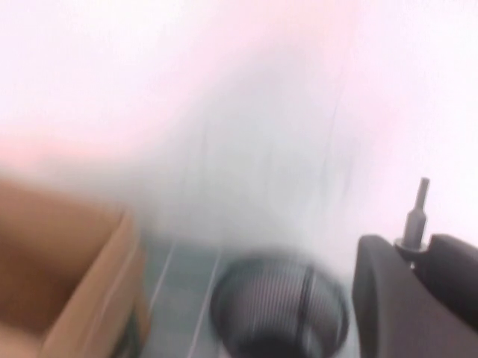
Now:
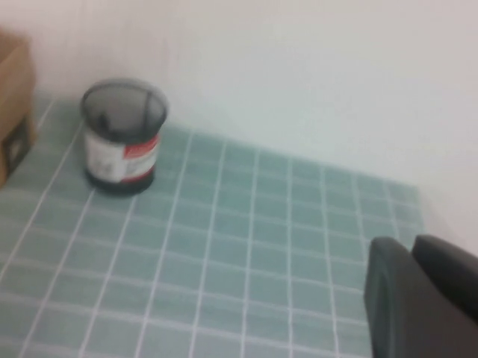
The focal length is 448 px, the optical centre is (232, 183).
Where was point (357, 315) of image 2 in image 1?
out of view
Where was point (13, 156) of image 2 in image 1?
out of view
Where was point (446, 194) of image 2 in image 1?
out of view
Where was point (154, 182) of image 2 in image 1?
out of view
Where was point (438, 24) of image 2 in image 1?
out of view
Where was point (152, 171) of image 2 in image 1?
out of view
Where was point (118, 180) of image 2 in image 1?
out of view
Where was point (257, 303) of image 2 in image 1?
out of view
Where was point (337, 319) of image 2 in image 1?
out of view
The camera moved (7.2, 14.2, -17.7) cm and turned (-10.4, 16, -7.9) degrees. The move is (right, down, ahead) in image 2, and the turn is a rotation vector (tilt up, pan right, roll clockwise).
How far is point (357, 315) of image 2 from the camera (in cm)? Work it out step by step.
Same point in image 1: out of view, so can't triangulate
Depth ≈ 48.9 cm
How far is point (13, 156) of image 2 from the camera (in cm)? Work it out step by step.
Same point in image 1: out of view, so can't triangulate
Depth ≈ 54.3 cm
